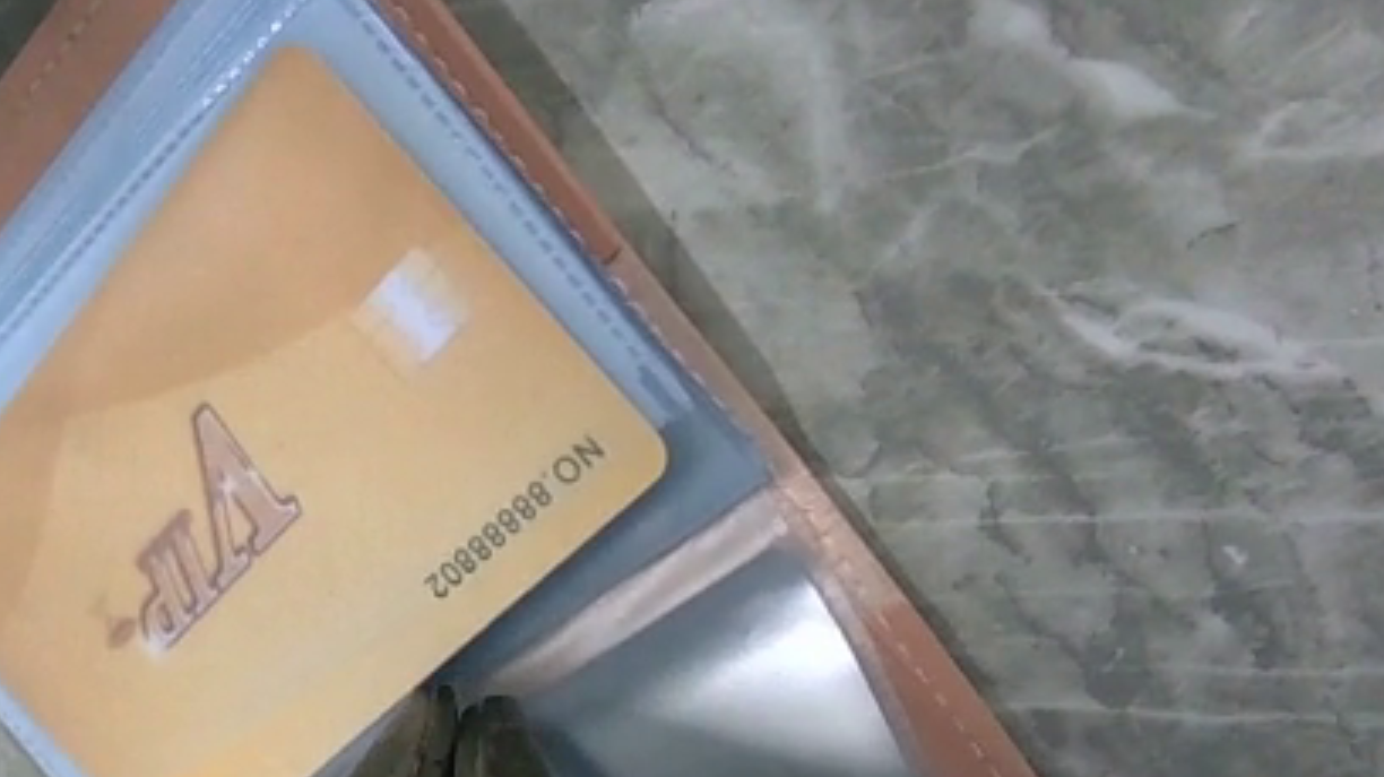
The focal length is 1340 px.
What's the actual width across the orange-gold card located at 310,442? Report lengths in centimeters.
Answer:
5.3
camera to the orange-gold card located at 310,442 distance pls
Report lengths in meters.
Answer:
0.136
